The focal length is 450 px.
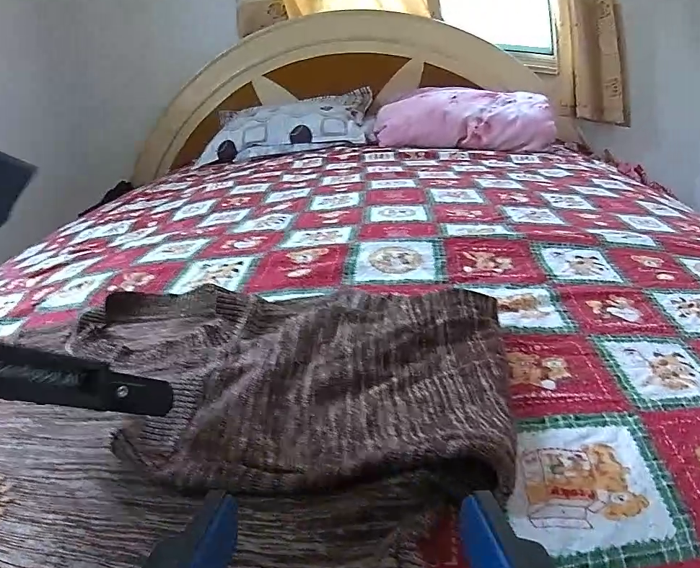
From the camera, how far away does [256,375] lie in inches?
9.14

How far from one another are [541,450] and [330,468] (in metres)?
0.095

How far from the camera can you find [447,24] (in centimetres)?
145.2

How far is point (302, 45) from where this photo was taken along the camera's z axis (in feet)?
5.109

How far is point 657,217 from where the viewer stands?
1.932 ft

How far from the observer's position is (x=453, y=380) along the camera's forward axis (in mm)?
208

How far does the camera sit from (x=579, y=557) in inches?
4.71

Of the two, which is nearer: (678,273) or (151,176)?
(678,273)

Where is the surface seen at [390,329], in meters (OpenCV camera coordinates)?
(0.023, 0.026, 0.255)

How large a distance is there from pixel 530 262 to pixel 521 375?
8.14 inches

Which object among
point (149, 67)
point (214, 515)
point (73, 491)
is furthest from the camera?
point (149, 67)

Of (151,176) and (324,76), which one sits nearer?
(324,76)

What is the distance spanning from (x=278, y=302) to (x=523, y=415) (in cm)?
20.4

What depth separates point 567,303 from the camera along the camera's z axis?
32.9 cm

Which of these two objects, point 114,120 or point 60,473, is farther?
point 114,120

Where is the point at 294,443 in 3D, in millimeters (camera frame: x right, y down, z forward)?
(-25, 70, 187)

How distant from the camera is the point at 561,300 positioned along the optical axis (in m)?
0.333

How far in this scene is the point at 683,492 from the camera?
0.136m

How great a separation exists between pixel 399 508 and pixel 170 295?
12.27 inches

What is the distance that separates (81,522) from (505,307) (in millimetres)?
311

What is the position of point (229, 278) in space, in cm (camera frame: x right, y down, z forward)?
(-12.0, -0.8, 43.4)

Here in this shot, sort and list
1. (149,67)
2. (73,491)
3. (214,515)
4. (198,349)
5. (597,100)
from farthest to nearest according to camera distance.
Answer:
1. (149,67)
2. (597,100)
3. (198,349)
4. (73,491)
5. (214,515)

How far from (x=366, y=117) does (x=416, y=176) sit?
764mm
